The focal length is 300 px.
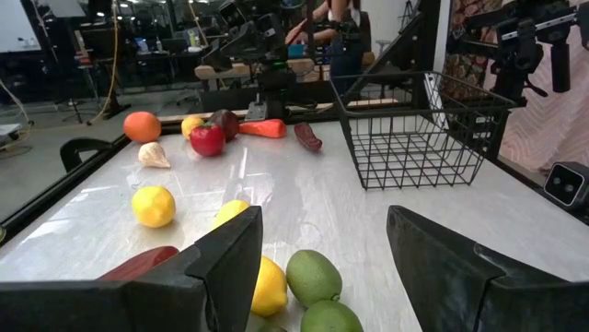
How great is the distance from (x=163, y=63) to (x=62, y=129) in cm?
156.5

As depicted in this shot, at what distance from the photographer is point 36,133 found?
359.8 centimetres

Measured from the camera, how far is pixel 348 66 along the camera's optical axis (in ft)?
6.94

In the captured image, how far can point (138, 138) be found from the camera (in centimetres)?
67.4

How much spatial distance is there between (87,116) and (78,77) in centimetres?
62.5

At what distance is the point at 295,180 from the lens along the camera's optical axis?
0.49 metres

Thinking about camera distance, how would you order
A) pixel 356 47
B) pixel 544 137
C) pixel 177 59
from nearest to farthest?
1. pixel 544 137
2. pixel 356 47
3. pixel 177 59

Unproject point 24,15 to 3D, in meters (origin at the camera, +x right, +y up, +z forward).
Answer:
(-3.557, 1.995, 3.856)

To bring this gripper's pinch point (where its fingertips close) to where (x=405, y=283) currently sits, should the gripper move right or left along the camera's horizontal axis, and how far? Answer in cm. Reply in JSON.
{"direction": "right", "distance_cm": 2.3}

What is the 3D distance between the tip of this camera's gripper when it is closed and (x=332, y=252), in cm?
23.6

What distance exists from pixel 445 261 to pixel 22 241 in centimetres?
50.8

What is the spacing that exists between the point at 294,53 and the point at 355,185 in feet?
6.67

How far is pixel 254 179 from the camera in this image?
0.50m

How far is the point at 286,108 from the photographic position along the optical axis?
2.489 feet

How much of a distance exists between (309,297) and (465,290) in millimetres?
198

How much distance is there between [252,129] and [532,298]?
0.67 meters

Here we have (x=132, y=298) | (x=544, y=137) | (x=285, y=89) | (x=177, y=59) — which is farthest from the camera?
(x=177, y=59)

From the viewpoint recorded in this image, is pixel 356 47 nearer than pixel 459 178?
No

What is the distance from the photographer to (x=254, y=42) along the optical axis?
53.4 centimetres

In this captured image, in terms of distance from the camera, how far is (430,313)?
78 millimetres

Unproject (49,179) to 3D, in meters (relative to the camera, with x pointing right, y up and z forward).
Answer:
(-2.075, -0.088, 2.463)

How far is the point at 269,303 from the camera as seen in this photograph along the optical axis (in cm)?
23.9

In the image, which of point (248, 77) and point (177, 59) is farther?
point (177, 59)

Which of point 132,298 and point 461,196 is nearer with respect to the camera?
point 132,298

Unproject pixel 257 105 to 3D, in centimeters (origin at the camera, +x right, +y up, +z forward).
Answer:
(-11.5, 18.0, 85.1)

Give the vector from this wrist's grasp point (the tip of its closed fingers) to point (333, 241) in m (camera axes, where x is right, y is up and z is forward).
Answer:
(0.032, -0.065, 0.238)

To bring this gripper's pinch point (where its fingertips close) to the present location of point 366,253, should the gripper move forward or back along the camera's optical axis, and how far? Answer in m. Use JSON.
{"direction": "forward", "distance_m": 0.218}
